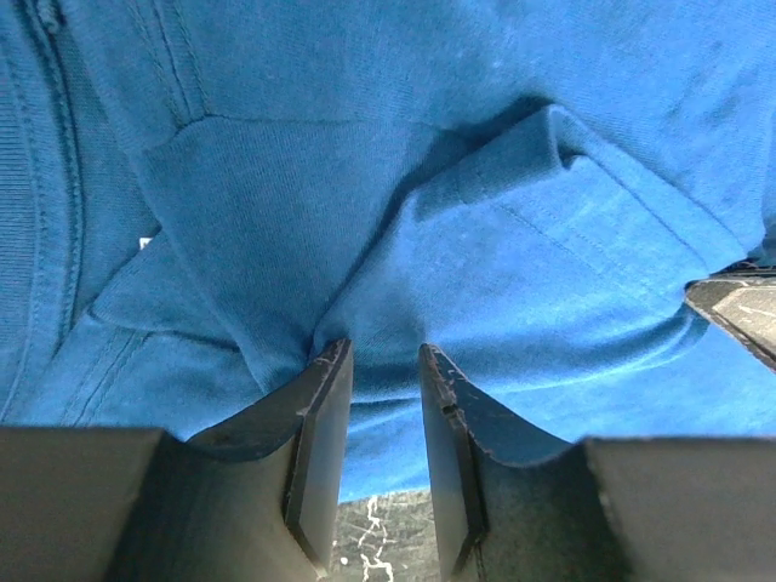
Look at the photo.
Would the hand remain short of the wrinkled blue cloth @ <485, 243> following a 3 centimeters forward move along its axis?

no

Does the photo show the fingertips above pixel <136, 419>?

yes

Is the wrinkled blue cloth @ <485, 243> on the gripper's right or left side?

right

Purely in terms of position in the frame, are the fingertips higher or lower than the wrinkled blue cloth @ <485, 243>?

lower

